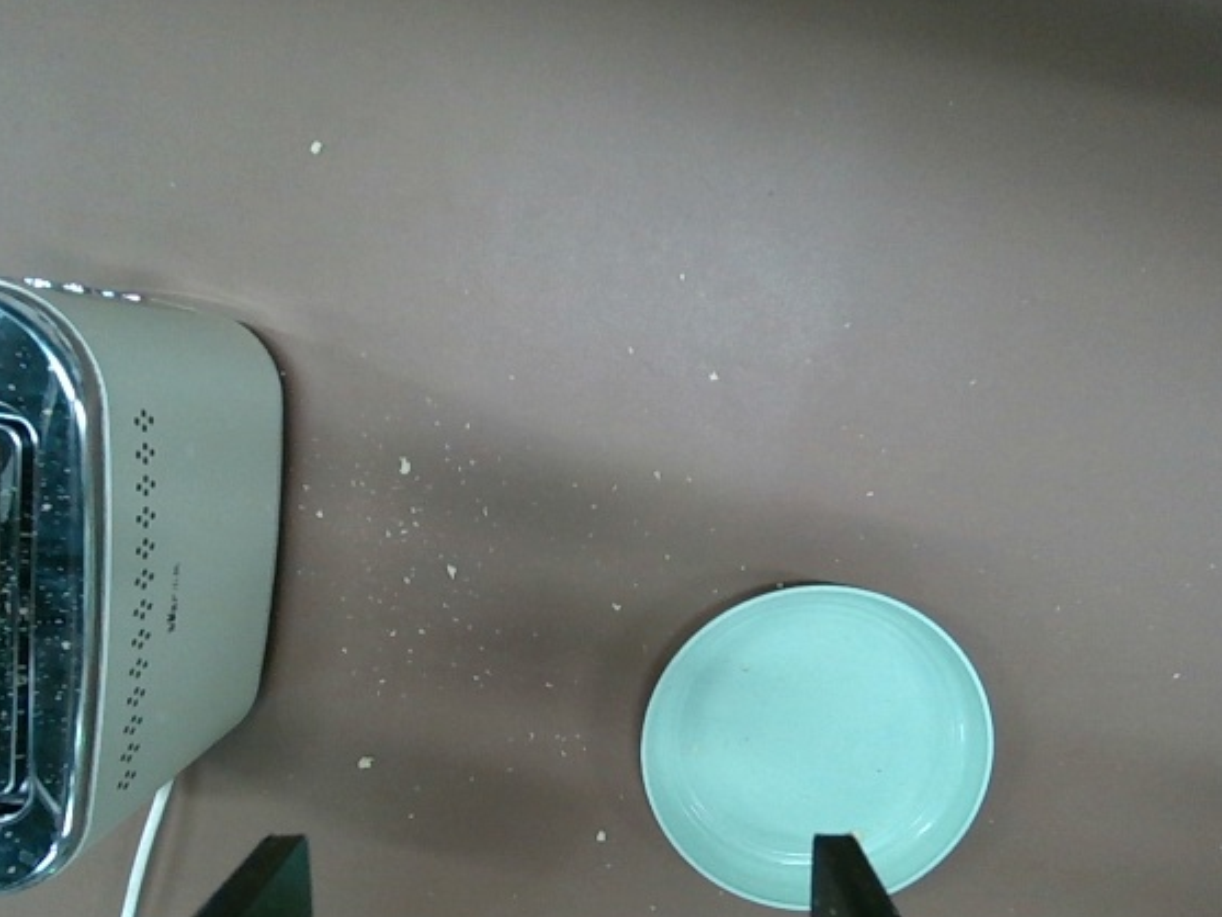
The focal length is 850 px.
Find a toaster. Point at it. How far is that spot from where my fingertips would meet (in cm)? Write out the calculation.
Where the fingertips would meet: pixel (563, 852), depth ~ 16.4 cm
Toaster: pixel (172, 589), depth ~ 37.5 cm
Forward = object depth - fingertip depth = 37.5 - 16.4 = 21.1 cm
Right of the fingertips ~ -18.7 cm
Down from the fingertips ~ -3.7 cm
Total distance = sqrt(forward**2 + right**2 + down**2) = sqrt(21.1**2 + (-18.7)**2 + (-3.7)**2) = 28.4 cm
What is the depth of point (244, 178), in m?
0.462
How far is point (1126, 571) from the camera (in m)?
0.481
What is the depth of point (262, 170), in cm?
46.1
